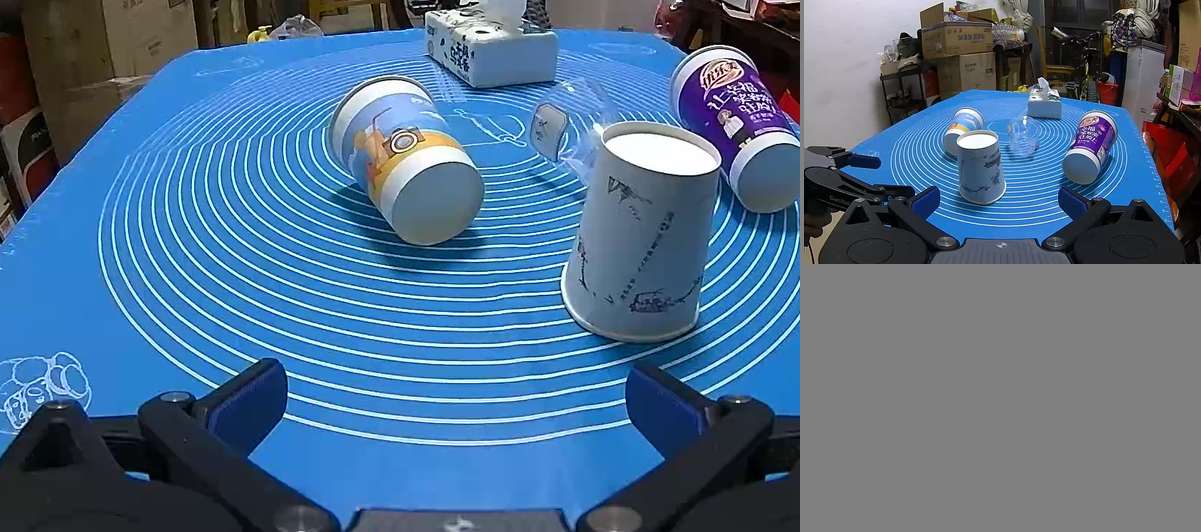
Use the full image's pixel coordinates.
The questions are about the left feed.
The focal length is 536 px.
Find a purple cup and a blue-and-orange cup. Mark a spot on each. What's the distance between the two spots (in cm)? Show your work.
Purple cup: at (741, 129), depth: about 29.1 cm
Blue-and-orange cup: at (404, 169), depth: about 24.4 cm
Offset in the image plane: about 20.1 cm
Depth offset = 29.1 - 24.4 = 4.7 cm
Straight-line distance = sqrt(offset in the image plane^2 + depth offset^2) = sqrt(20.1^2 + 4.7^2) = 20.6 cm
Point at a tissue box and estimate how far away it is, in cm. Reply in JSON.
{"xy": [495, 47], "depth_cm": 44.6}
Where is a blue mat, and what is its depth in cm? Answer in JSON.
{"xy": [244, 272], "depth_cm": 25.1}
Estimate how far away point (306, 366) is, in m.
0.20
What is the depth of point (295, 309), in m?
0.23
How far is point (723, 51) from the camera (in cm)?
34.3
